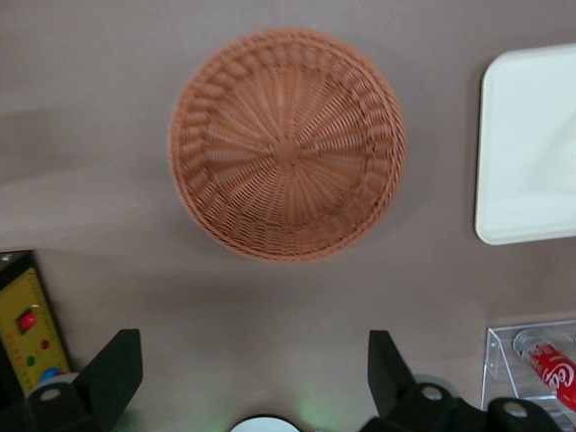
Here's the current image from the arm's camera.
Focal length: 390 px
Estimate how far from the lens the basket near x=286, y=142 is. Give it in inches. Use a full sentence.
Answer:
Seen from the camera, the basket near x=286, y=142 lies at a depth of 20.2in.
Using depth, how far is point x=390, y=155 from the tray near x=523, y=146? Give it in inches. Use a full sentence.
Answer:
The segment joining point x=390, y=155 and the tray near x=523, y=146 has a length of 8.0in.
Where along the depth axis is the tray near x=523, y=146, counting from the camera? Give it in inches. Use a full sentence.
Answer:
The tray near x=523, y=146 has a depth from the camera of 20.9in.
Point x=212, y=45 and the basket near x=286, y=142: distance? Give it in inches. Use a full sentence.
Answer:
distance from point x=212, y=45 to the basket near x=286, y=142 is roughly 6.0in
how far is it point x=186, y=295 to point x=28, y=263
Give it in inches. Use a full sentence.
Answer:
Measured point to point, point x=186, y=295 and point x=28, y=263 are 9.2in apart.
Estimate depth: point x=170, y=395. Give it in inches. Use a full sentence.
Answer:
Relative to the camera, point x=170, y=395 sits at a depth of 26.6in.
